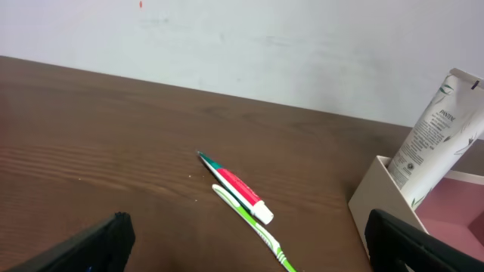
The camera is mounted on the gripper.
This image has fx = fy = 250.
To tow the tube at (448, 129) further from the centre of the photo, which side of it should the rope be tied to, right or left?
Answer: right
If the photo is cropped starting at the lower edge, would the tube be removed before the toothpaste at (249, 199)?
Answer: no
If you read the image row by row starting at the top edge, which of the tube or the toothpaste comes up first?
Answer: the tube
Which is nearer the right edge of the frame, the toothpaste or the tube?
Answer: the tube
